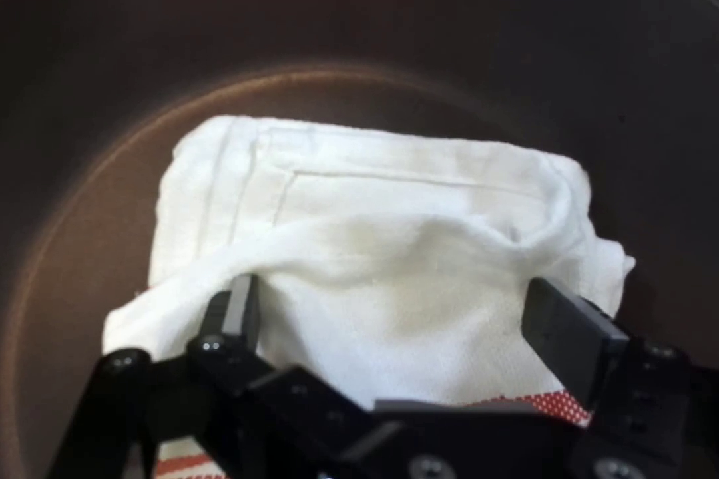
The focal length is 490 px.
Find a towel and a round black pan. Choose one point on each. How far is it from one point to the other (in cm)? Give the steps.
Towel: at (395, 231), depth: about 15.2 cm
Round black pan: at (32, 120), depth: about 16.8 cm
Gap across the image: about 12.8 cm
Depth gap = 16.8 - 15.2 = 1.6 cm
Total distance = sqrt(gap across the image^2 + depth gap^2) = sqrt(12.8^2 + 1.6^2) = 12.9 cm
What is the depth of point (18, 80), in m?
0.157
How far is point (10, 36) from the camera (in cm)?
14.7
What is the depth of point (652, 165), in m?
0.161
